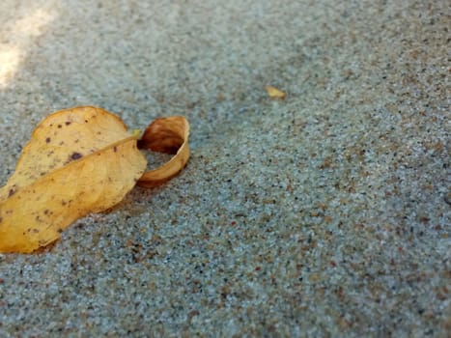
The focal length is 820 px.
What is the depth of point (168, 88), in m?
0.243
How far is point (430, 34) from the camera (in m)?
0.229
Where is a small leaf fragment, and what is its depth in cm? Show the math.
Pixel: (166, 143)
Endpoints: (155, 185), (175, 116)
Size in pixels = sqrt((175 - 155)^2 + (185 - 116)^2) = 72 px
True size: about 1.9 cm
Distance = focal length * true size / size in pixels = 820 * 1.9 / 72 = 21.6 cm
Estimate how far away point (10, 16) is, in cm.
26.1
